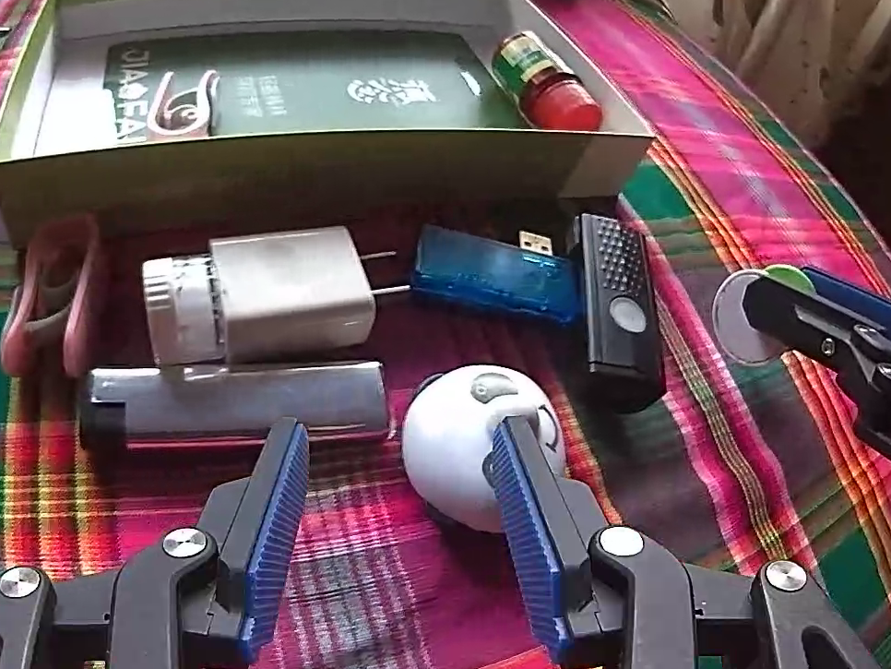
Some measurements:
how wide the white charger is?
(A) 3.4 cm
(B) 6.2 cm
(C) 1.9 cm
(A)
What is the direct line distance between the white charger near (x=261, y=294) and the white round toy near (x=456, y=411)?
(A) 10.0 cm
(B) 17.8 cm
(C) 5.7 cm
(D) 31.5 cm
(C)
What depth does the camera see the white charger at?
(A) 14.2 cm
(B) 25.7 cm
(A)
